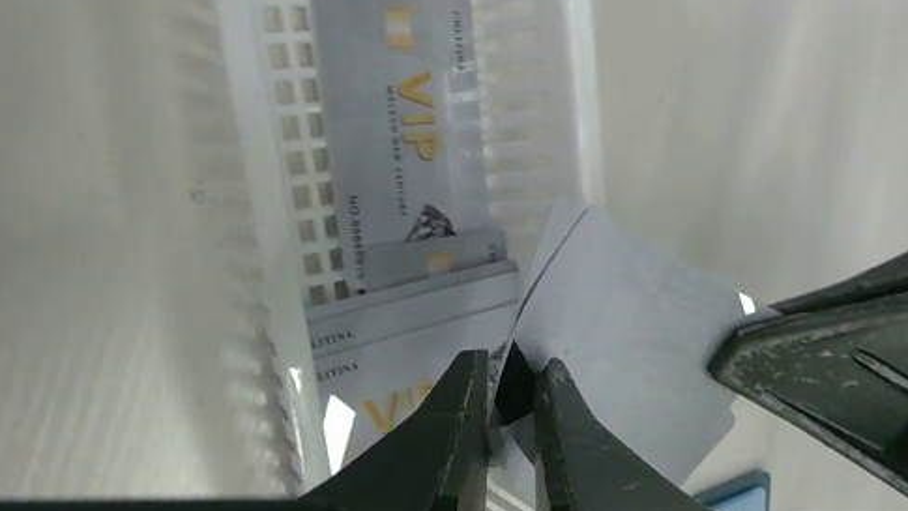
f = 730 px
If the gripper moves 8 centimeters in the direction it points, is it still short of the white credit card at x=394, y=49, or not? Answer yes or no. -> Yes
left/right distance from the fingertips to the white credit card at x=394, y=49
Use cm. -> Approximately 3.3 centimeters to the left.
